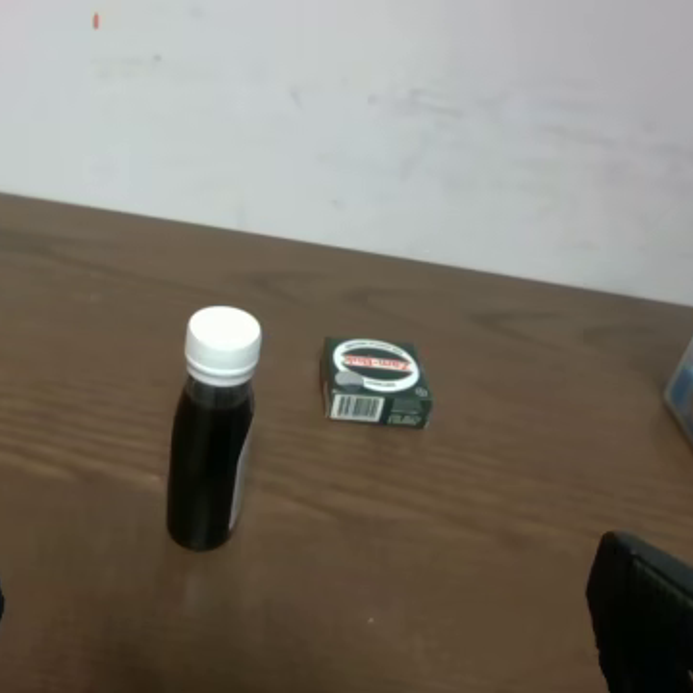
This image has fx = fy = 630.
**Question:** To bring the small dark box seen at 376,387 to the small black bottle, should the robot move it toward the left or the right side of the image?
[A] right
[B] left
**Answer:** B

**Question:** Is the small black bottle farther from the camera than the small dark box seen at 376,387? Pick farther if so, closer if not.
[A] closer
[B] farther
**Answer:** A

